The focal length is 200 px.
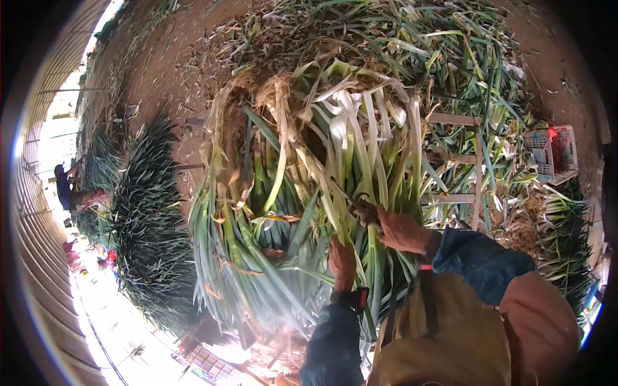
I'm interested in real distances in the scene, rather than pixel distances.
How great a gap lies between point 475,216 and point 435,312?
584 mm

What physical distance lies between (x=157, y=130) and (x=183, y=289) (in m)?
1.505

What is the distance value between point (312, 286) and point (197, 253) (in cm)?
42.3

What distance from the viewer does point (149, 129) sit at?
4.635 ft

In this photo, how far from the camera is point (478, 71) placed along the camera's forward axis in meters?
0.622

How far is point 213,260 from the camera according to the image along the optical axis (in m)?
0.586

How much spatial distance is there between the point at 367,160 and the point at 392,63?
506 mm

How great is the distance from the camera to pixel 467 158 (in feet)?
2.114

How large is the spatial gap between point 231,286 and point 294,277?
8.79 inches

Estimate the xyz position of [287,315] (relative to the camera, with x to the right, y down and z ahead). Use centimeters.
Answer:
(-10.7, 43.1, 63.3)

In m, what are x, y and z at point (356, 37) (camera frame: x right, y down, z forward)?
(0.199, -0.806, 0.734)

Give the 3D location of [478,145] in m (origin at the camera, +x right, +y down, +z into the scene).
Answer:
(0.695, -0.225, 0.614)

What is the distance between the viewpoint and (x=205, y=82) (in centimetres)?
118.9

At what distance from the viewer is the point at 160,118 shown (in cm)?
134.5

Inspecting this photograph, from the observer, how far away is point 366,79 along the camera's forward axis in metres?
0.590

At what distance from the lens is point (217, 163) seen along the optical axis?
0.531m

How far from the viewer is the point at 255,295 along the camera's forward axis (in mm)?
601

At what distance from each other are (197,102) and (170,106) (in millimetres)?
415
